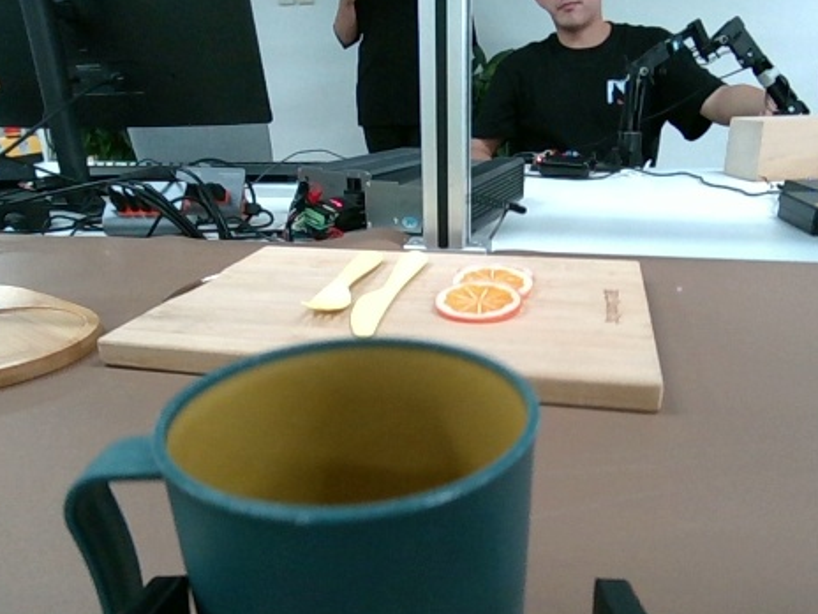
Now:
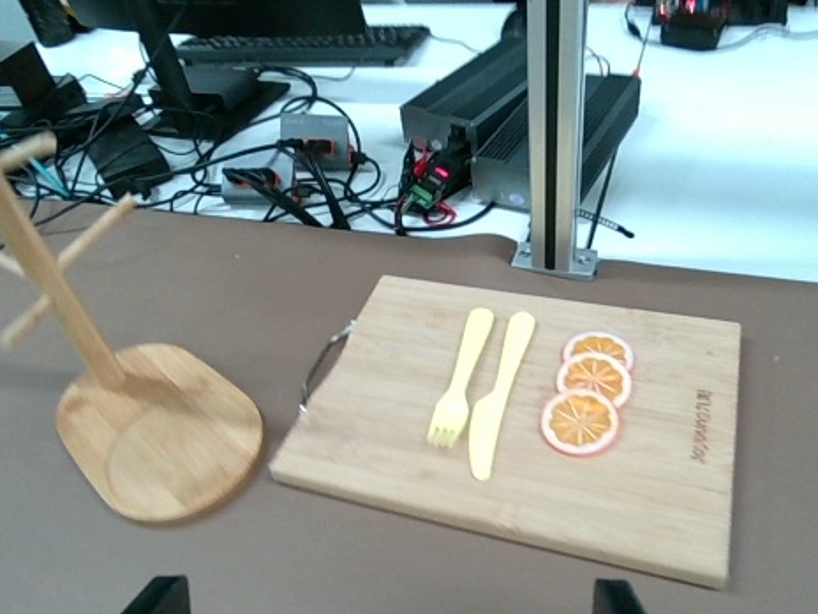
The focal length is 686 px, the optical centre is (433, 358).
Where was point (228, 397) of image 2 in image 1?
[62, 311]
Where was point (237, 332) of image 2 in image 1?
[89, 286]
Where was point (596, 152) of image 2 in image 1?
[485, 188]
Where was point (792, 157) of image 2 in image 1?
[665, 216]
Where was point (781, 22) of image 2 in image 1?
[639, 167]
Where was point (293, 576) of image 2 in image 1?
[103, 424]
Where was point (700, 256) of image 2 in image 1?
[592, 253]
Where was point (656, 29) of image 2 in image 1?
[535, 170]
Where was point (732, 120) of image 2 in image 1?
[608, 202]
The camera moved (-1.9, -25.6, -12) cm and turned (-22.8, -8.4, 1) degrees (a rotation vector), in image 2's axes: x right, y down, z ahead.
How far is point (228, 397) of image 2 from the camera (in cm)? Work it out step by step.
In image 1: (62, 311)
Lens distortion: small
Without the rotation = (62, 311) rotated by (22.8, 8.4, -1) degrees = (149, 33)
Disparity in y = 33 - 397 = -364 px
Pixels from centre = 33 - 358 = -325 px
Depth = (focal length · move down - pixels from centre · move ahead) / disparity = (686 · (-25.6) - (-325) · (-12)) / (-364) = (-17561.6 - 3900) / (-364) = -21461.6 / (-364) = 59.0 cm
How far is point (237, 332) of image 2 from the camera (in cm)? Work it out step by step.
In image 1: (89, 286)
Lens distortion: small
Without the rotation = (89, 286) rotated by (22.8, 8.4, -1) degrees = (170, 2)
Disparity in y = 2 - 332 = -330 px
Pixels from centre = 2 - 358 = -356 px
Depth = (focal length · move down - pixels from centre · move ahead) / disparity = (686 · (-25.6) - (-356) · (-12)) / (-330) = (-17561.6 - 4272) / (-330) = -21833.6 / (-330) = 66.2 cm
